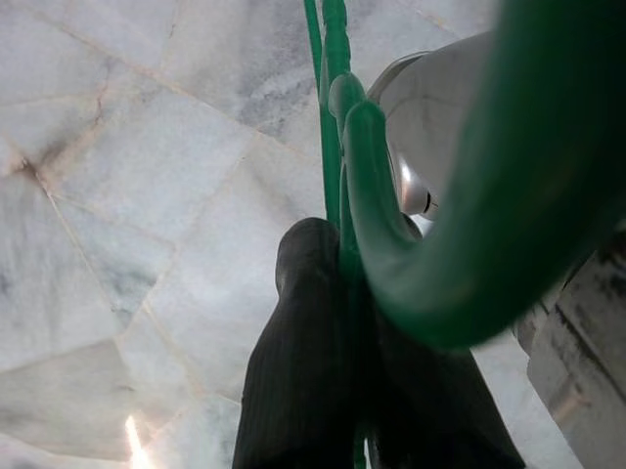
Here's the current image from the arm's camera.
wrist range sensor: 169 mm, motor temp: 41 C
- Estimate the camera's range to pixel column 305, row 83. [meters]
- As far as I can tell, pixel column 305, row 83 is 0.568 m from the camera.
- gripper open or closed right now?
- It looks nearly closed, with the two dark fingers close together.
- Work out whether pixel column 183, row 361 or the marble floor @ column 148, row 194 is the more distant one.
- Between the marble floor @ column 148, row 194 and pixel column 183, row 361, the one that lies farther from the camera is pixel column 183, row 361.
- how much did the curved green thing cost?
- Can't tell from a photo.
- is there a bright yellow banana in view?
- No, there's no banana in view.
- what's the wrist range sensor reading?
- 169 mm
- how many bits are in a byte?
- 8 bits
